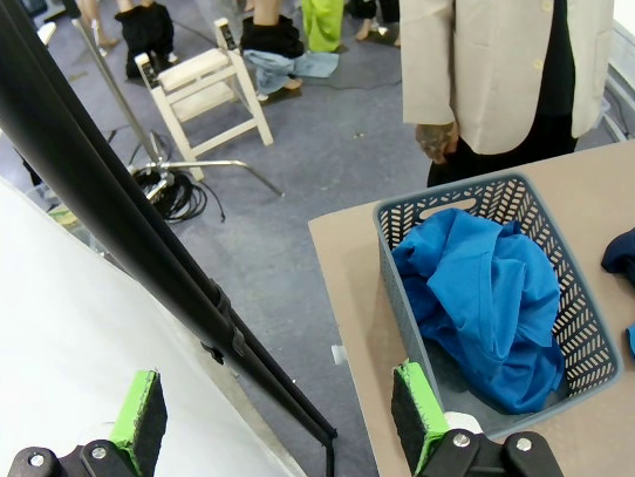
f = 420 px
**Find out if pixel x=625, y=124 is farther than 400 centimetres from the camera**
no

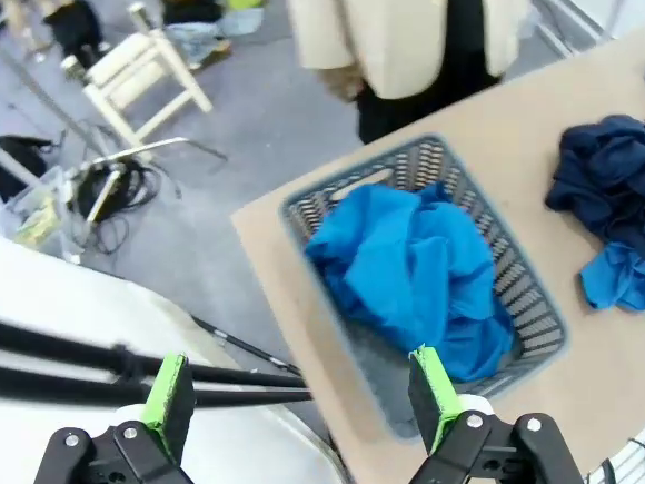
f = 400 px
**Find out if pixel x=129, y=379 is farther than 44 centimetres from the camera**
no

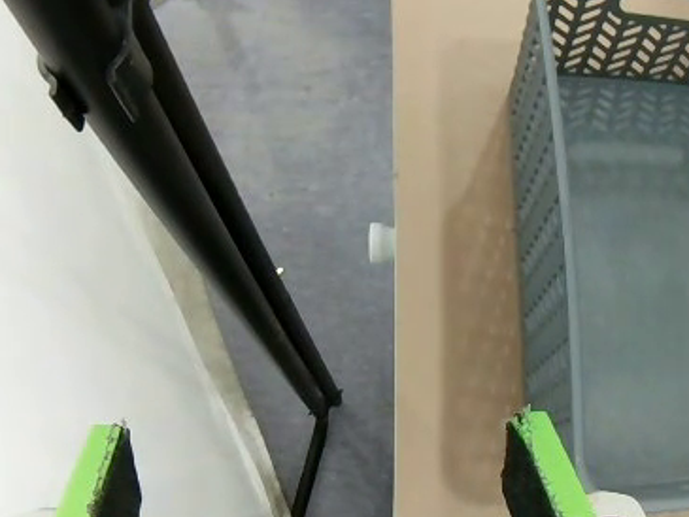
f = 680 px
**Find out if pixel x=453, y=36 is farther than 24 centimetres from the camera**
yes

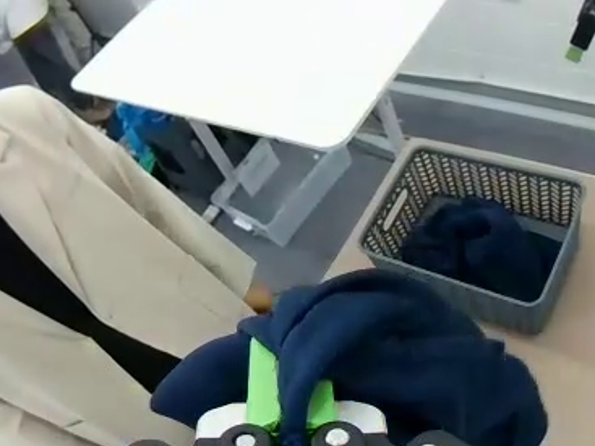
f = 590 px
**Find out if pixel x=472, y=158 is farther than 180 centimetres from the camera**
no

